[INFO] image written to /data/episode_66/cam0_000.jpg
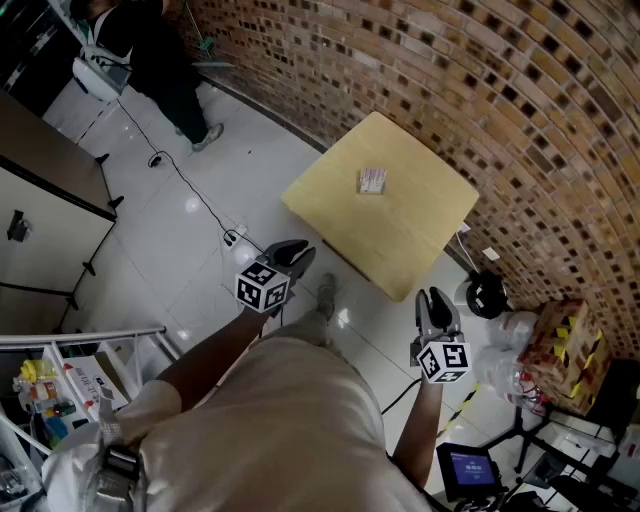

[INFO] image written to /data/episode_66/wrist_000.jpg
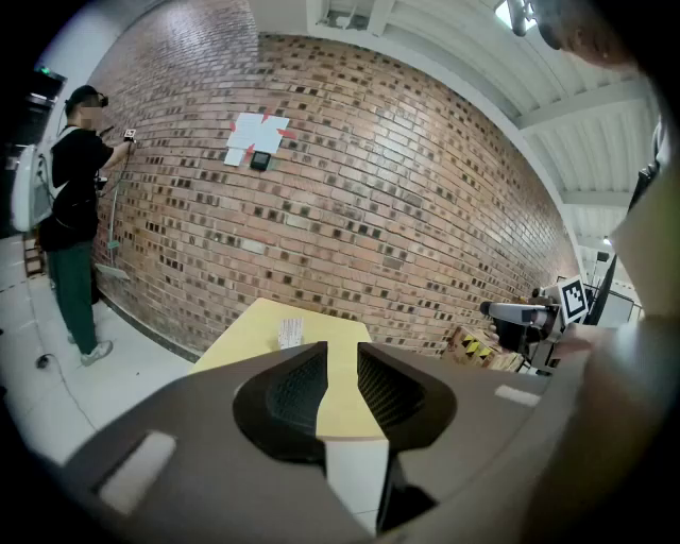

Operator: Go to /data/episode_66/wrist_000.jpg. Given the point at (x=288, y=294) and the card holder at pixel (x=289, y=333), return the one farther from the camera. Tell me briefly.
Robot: the point at (x=288, y=294)
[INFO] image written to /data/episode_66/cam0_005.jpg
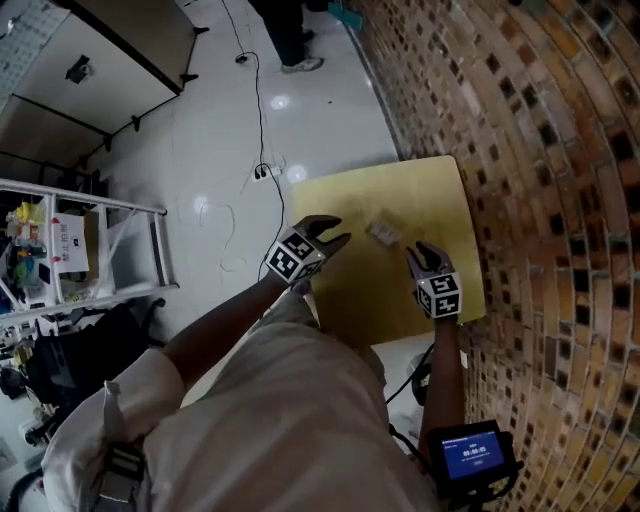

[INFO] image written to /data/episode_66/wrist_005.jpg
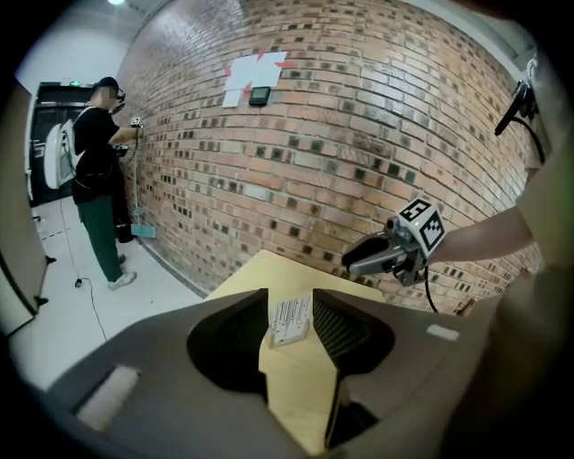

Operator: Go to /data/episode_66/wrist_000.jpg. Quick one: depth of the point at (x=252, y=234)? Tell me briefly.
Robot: Somewhere near 73.4 cm.
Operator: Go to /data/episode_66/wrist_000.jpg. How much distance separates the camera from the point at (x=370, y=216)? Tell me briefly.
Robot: Around 78.3 cm.
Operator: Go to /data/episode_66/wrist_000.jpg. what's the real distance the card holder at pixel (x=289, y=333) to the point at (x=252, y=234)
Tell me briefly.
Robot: I get 53.2 cm.
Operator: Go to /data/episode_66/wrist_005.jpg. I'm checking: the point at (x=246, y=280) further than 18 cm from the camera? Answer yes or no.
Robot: Yes.
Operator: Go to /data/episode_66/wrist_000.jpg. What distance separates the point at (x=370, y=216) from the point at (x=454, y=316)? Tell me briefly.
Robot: I get 95.2 cm.
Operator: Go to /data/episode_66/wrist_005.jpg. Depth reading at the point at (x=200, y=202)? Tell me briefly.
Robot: The camera is 70.2 cm from the point at (x=200, y=202).
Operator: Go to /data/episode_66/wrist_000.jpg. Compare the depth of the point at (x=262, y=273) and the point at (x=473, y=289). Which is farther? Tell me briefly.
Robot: The point at (x=473, y=289) lies farther out.
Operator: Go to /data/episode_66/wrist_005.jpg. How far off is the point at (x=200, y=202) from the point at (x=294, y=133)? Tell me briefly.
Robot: It comes to 62.1 cm.
